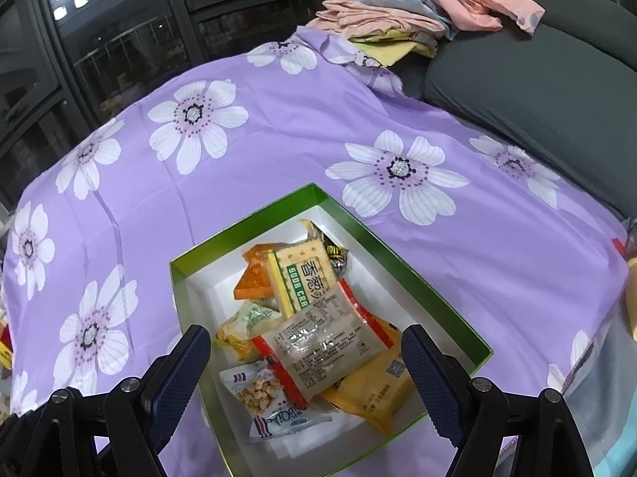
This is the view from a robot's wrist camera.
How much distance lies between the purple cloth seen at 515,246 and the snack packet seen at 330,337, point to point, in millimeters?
They're about 272 millimeters apart.

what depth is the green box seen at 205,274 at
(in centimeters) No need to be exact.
Depth: 32 centimeters.

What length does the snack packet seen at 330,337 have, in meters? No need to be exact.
0.09 meters or so.

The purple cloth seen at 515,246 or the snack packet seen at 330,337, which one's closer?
the snack packet

